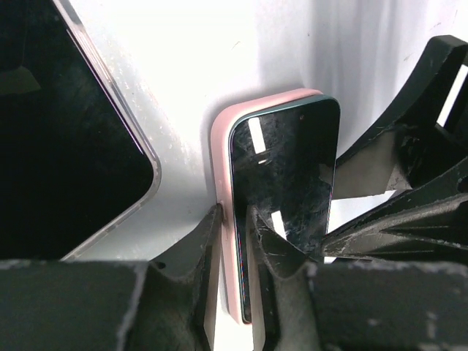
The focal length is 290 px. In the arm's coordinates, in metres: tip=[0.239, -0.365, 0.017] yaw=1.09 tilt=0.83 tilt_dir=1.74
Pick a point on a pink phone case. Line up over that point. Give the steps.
Pink phone case: pixel (222, 167)
Where the gripper would land: (233, 211)
Error right in the picture ≈ -0.006 m
Error up in the picture ≈ 0.027 m
Picture right, in the arm's axes = (cos(yaw), sin(yaw)) = (cos(1.09), sin(1.09)) = (0.462, 0.887)
Picture up, in the arm's axes = (-sin(yaw), cos(yaw)) = (-0.887, 0.462)
Move = error right × picture right + error up × picture up = -0.006 × (0.462, 0.887) + 0.027 × (-0.887, 0.462) = (-0.027, 0.007) m
Goal = tip + move = (0.239, -0.365) + (-0.027, 0.007) = (0.212, -0.358) m
Length of the move = √((-0.027)² + 0.007²) = 0.028 m
Lined up already (within 0.02 m)? 0.028 ≥ 0.02, so no
